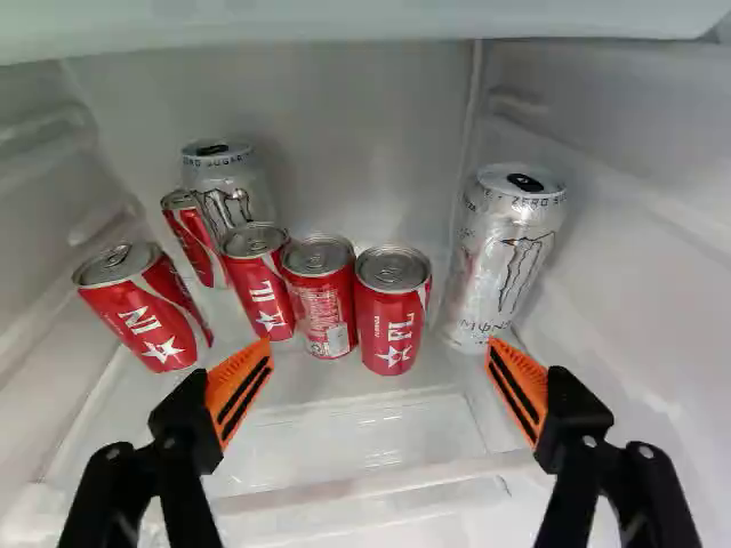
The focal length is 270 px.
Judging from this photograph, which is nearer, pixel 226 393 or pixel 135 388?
pixel 226 393

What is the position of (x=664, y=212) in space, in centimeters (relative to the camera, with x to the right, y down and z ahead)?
(14.5, -3.7, 13.4)

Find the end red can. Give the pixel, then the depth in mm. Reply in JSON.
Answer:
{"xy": [392, 315], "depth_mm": 192}

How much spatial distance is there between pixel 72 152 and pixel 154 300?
0.168m

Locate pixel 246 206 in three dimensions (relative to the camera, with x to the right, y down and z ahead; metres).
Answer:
(-0.112, -0.068, 0.234)

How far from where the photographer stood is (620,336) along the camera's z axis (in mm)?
165

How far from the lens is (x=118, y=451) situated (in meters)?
0.100

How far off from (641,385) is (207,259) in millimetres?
376

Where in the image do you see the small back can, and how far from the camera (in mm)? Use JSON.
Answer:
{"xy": [195, 236], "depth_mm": 276}

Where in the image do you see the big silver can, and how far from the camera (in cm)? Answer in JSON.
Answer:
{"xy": [503, 257], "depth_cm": 18.2}

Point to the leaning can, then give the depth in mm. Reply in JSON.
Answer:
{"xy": [142, 306], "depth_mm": 195}

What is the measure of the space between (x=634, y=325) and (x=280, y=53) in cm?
34.6

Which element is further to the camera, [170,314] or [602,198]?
[170,314]

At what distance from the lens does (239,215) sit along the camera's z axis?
23.5 centimetres

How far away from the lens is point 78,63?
0.220m

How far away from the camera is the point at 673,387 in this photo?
0.138 m

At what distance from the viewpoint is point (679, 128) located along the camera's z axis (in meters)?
0.122

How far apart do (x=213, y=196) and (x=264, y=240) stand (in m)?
0.057

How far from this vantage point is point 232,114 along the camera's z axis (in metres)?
0.266

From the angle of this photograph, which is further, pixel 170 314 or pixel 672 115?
pixel 170 314

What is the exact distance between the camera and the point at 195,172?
0.214 meters
